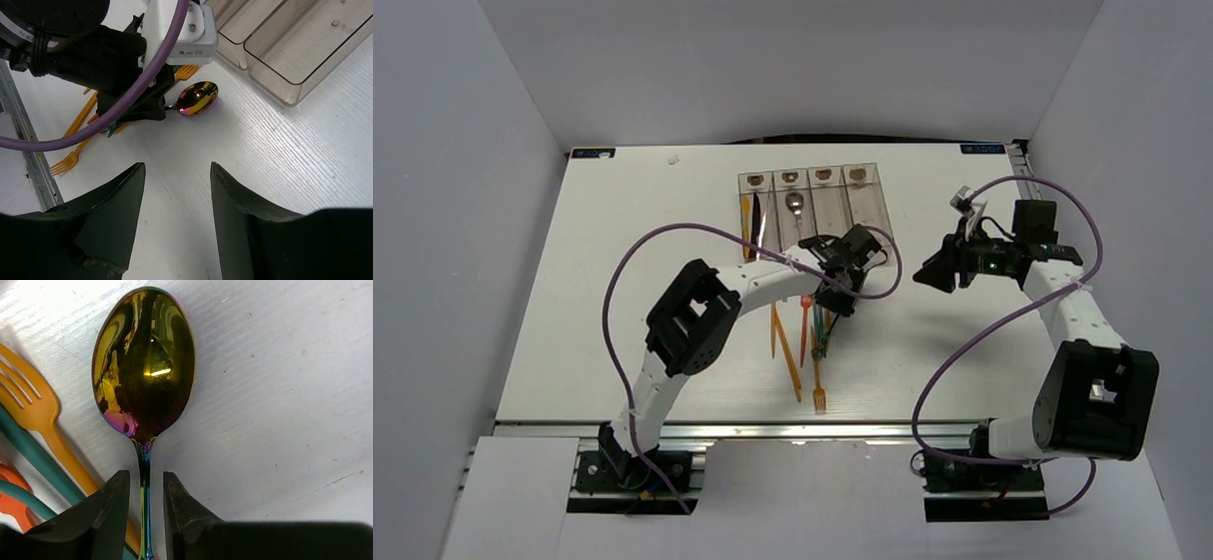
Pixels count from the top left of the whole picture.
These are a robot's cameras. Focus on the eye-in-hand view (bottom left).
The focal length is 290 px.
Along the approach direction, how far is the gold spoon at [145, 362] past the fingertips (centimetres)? 0.9 centimetres.
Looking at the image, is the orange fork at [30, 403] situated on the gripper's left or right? Left.
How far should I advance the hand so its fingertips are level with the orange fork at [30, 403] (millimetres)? 16 millimetres.
